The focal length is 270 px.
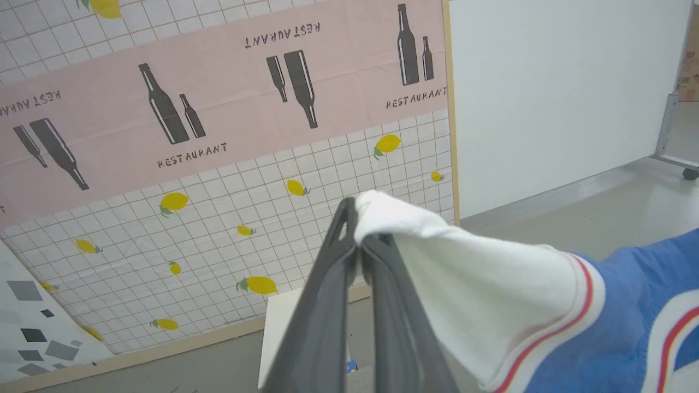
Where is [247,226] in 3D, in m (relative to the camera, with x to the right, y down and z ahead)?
(-0.285, 0.116, 0.775)

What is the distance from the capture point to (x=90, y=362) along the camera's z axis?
87.5 centimetres

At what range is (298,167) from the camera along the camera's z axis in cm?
73.2

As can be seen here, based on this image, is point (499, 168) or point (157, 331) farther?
point (499, 168)

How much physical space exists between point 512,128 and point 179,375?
1.481 meters

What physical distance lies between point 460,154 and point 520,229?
47.7 centimetres

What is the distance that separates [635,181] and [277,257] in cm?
169.3

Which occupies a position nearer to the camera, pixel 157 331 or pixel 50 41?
pixel 50 41

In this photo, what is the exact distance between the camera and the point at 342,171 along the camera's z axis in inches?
29.91

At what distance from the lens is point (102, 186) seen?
65.3cm

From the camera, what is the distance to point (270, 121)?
670 mm

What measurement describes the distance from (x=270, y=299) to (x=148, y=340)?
1.450ft

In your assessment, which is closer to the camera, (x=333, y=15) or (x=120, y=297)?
(x=333, y=15)

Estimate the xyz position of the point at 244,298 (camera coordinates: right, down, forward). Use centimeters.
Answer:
(-33.7, 37.4, 88.0)

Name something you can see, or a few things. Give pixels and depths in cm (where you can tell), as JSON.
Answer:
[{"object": "white partition", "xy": [562, 92], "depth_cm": 99.7}, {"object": "white sleeve", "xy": [480, 295]}, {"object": "patterned wall panel", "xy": [218, 136], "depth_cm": 66.0}]

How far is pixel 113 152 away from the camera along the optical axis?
627mm

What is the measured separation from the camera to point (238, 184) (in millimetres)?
719

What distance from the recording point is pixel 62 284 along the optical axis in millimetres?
738
